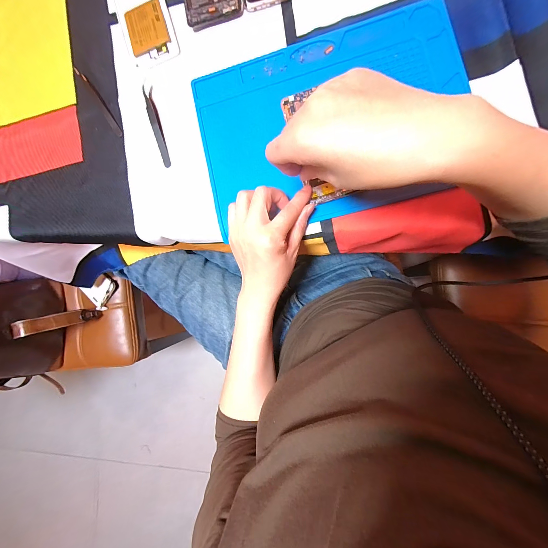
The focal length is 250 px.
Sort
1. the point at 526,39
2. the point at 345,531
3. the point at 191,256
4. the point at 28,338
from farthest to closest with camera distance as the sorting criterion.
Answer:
the point at 28,338
the point at 191,256
the point at 526,39
the point at 345,531

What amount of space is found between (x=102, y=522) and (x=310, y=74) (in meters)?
1.88

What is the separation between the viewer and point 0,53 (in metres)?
0.38

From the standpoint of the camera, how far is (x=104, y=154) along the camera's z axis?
0.35 meters

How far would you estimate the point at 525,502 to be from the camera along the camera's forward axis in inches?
4.24

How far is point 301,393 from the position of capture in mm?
227

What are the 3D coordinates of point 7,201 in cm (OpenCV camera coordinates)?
(-39.4, -10.6, 36.9)

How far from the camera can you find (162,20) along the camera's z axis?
1.125 ft

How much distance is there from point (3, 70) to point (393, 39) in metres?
0.57

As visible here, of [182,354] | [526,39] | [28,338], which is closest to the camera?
[526,39]

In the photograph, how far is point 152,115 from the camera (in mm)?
333

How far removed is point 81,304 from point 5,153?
0.46 meters

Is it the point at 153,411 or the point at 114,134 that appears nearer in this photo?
the point at 114,134

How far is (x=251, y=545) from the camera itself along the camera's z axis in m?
0.16

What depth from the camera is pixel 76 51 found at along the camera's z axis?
14.43 inches

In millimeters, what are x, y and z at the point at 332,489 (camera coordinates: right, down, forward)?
(37, 137, 159)

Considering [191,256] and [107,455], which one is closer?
[191,256]

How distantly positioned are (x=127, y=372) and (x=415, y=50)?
1357 mm

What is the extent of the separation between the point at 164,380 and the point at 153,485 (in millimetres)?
558

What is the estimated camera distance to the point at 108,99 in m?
0.35

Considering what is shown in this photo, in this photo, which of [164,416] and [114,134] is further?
[164,416]

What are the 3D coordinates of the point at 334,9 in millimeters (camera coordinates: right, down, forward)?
(77, -334, 315)

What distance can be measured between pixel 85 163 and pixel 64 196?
5.4 centimetres
